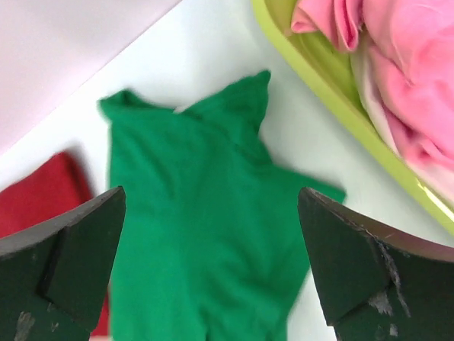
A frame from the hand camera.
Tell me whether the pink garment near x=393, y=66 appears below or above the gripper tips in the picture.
above
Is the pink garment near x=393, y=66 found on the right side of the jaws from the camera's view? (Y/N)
Y
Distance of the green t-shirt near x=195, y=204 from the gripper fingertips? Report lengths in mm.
149 mm
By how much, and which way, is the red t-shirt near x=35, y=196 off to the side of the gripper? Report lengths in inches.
8.5 in left
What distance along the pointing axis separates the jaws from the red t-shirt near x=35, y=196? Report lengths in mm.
111 mm
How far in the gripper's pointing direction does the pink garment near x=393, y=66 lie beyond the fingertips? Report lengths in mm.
82 mm
